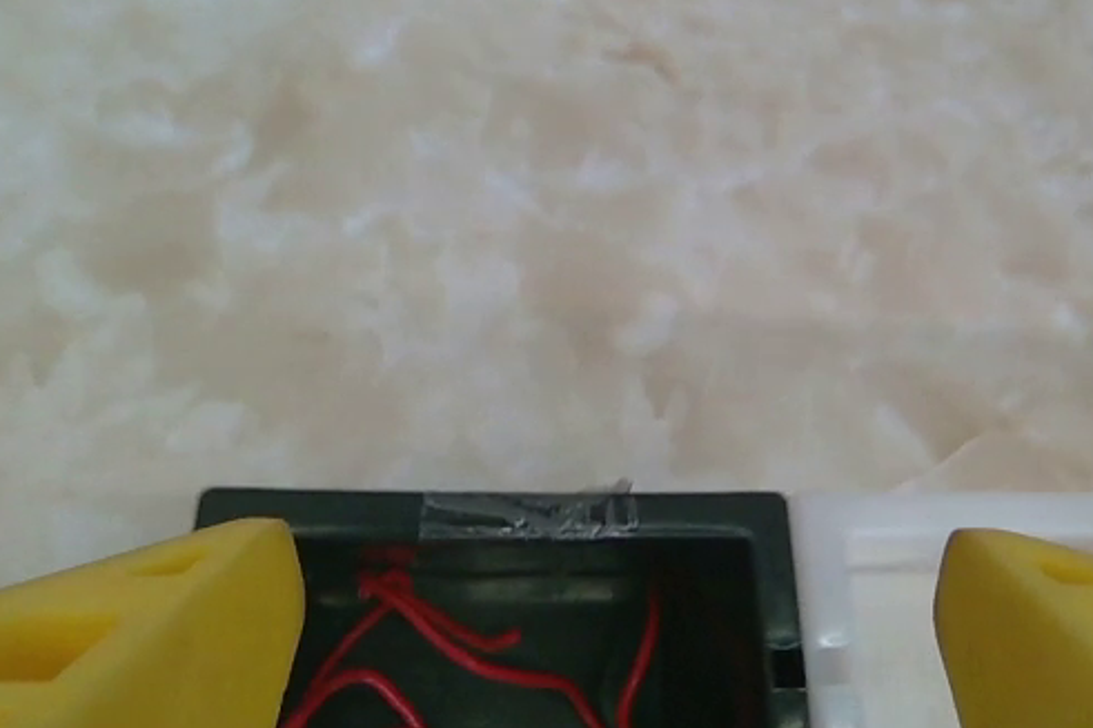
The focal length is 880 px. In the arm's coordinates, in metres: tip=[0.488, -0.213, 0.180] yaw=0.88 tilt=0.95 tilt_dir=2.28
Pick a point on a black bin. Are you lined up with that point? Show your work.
Black bin: at (749, 522)
Where the gripper would land if lowered straight down: (483, 642)
Offset right in the picture ~ 0.048 m
Offset up in the picture ~ 0.022 m
Picture right, in the arm's axes = (cos(yaw), sin(yaw)) = (cos(0.88), sin(0.88)) = (0.637, 0.771)
Picture up, in the arm's axes = (-sin(yaw), cos(yaw)) = (-0.771, 0.637)
Move = offset right * picture right + offset up * picture up = 0.048 * (0.637, 0.771) + 0.022 * (-0.771, 0.637) = (0.014, 0.051) m
Target = tip + move = (0.488, -0.213) + (0.014, 0.051) = (0.502, -0.162) m
Distance to move = sqrt(0.014**2 + 0.051**2) = 0.053 m
Lined up (within 0.02 m)? 0.053 >= 0.02, so no
